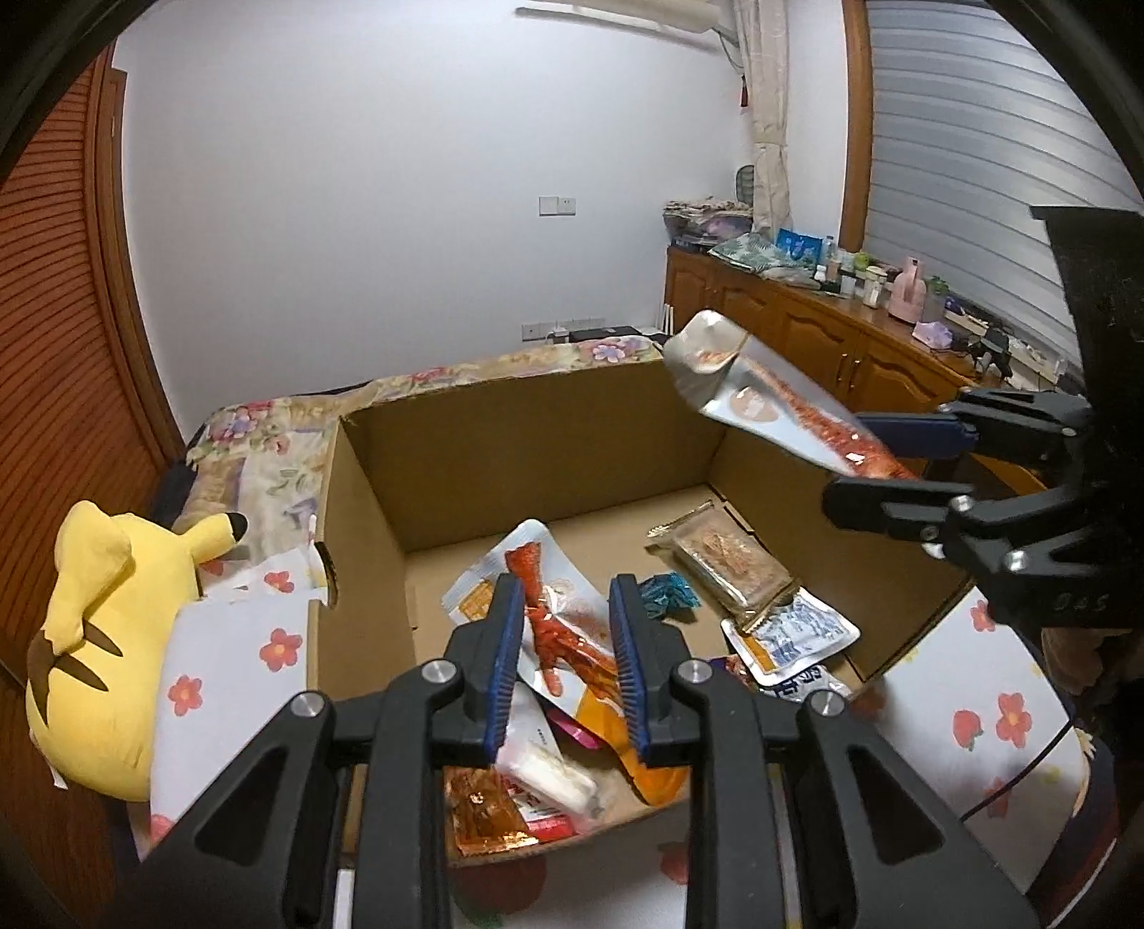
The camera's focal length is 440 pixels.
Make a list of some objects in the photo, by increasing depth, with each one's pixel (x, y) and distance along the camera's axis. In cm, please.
clear plastic packet: [721, 371]; 14.7 cm
brown wrapped snack bar: [485, 819]; 15.5 cm
clear plastic packet: [561, 785]; 16.9 cm
clear plastic packet: [566, 657]; 20.7 cm
clear plastic packet: [796, 637]; 23.9 cm
clear plastic packet: [750, 582]; 27.4 cm
blue plastic package: [662, 594]; 28.0 cm
cardboard box: [417, 489]; 28.5 cm
pink bottle: [908, 296]; 108.6 cm
wooden cabinet: [822, 344]; 129.4 cm
blue plastic package: [804, 249]; 151.2 cm
wooden cabinet: [689, 289]; 193.2 cm

